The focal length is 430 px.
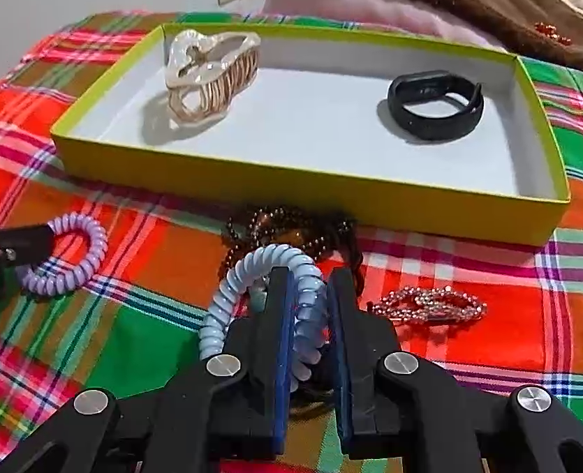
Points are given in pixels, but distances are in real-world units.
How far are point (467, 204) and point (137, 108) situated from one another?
0.741 ft

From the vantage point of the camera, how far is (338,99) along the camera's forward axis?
0.903ft

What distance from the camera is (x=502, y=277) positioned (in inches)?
7.27

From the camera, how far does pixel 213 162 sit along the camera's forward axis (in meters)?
0.196

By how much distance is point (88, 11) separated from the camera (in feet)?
2.729

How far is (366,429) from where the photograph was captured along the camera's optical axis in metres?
0.071

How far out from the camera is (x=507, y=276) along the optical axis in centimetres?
18.5

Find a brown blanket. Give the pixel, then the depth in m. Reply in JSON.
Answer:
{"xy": [519, 5], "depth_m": 0.449}

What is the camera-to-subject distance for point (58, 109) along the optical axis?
285 millimetres

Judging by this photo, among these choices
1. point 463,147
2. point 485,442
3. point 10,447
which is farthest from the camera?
point 463,147

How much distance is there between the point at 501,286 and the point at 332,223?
85 millimetres

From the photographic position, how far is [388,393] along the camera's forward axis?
0.258ft

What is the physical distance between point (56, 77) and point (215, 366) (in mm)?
341

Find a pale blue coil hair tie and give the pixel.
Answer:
[239,270]

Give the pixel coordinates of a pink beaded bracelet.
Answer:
(429, 305)

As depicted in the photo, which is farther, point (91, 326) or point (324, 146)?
point (324, 146)

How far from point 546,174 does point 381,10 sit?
32.5cm

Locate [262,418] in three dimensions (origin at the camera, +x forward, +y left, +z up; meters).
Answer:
(0.072, 0.005, -0.033)

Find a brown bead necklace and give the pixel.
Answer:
[288,225]

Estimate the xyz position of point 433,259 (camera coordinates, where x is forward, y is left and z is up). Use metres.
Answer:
(0.195, -0.066, -0.012)

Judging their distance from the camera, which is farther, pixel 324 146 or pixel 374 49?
pixel 374 49
